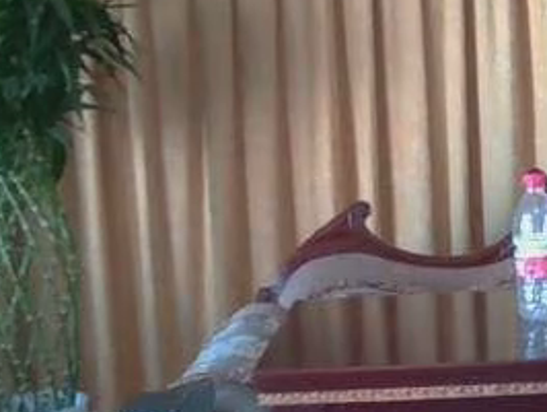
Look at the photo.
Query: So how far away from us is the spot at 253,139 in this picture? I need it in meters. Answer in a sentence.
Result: The range from the camera to the spot at 253,139 is 3.121 meters.
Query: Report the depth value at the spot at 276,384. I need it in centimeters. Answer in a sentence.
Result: The camera is separated from the spot at 276,384 by 98.7 centimeters.
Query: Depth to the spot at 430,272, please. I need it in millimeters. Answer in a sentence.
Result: The distance from the camera to the spot at 430,272 is 2468 millimeters.
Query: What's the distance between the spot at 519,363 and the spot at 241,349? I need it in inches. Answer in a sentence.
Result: The spot at 519,363 and the spot at 241,349 sit about 44.4 inches from each other.
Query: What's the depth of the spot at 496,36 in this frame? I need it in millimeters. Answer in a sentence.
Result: In camera coordinates, the spot at 496,36 has a depth of 2958 millimeters.
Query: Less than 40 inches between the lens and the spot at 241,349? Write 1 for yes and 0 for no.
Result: 0
